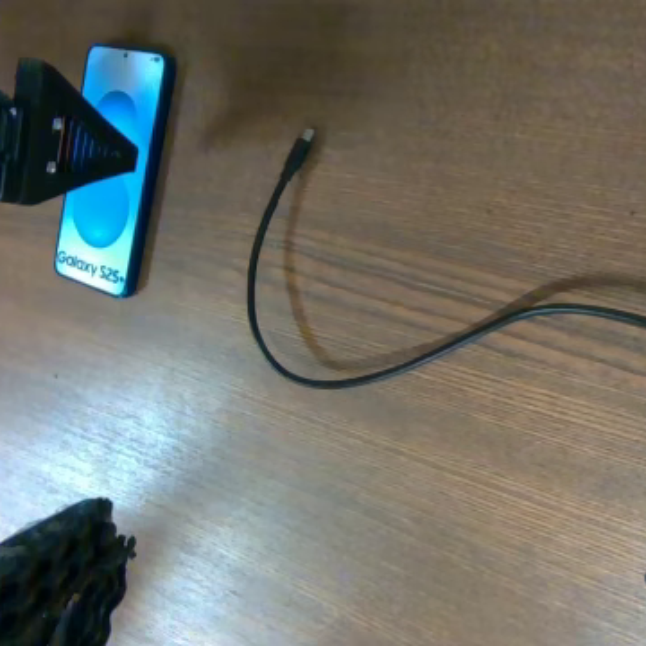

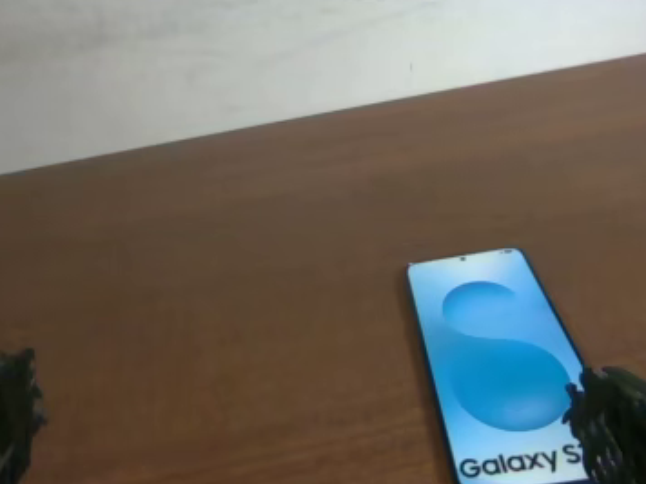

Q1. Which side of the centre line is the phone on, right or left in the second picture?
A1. right

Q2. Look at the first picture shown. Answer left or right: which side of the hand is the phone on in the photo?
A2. left

